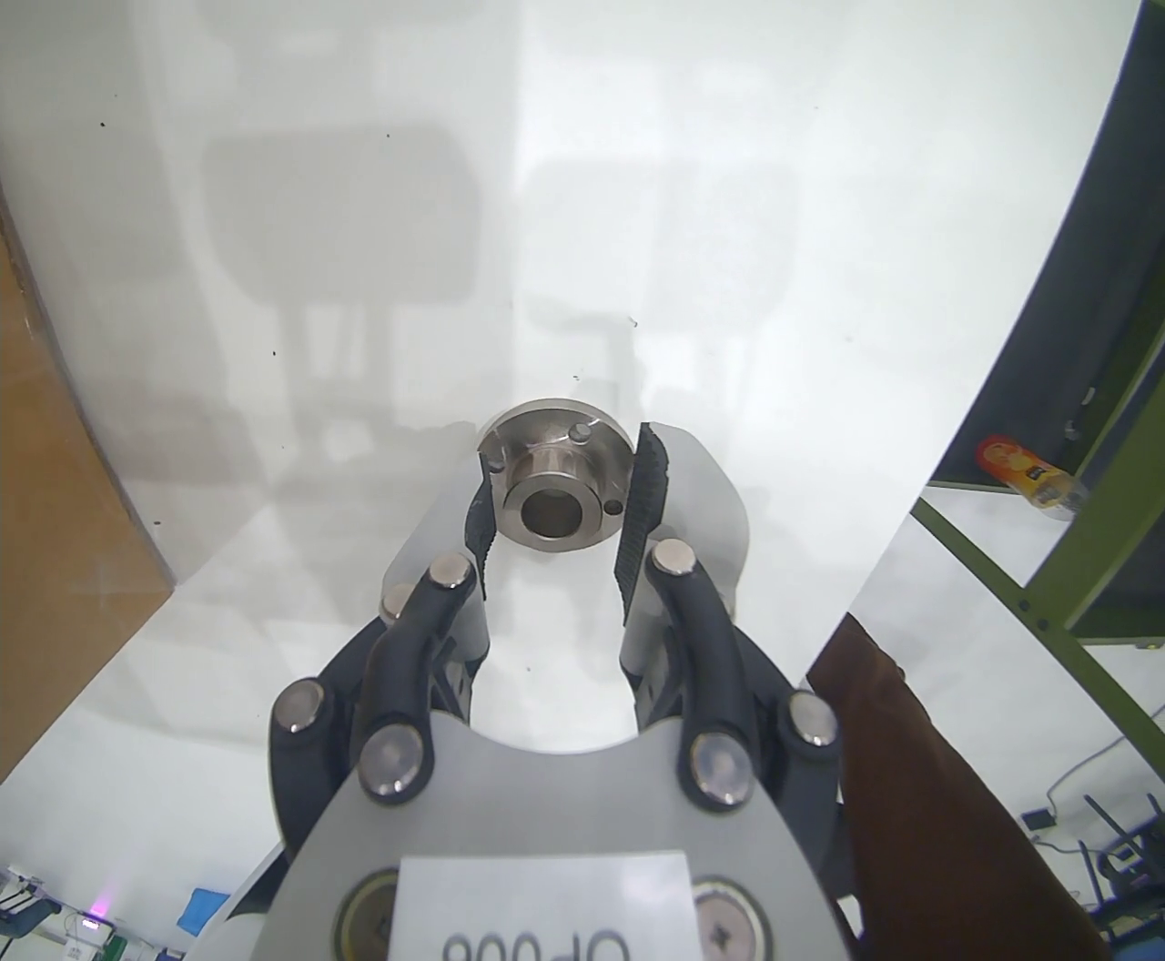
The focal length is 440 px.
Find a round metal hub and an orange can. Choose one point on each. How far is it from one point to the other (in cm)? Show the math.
Round metal hub: at (553, 500), depth: about 12.6 cm
Orange can: at (1023, 470), depth: about 58.7 cm
Offset in the image plane: about 69.2 cm
Depth offset = 58.7 - 12.6 = 46.1 cm
Total distance = sqrt(offset in the image plane^2 + depth offset^2) = sqrt(69.2^2 + 46.1^2) = 83.1 cm
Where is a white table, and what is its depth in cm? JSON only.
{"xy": [638, 227], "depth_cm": 11.0}
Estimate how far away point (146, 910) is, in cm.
224.8
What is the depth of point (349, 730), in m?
0.069
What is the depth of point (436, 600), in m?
0.082
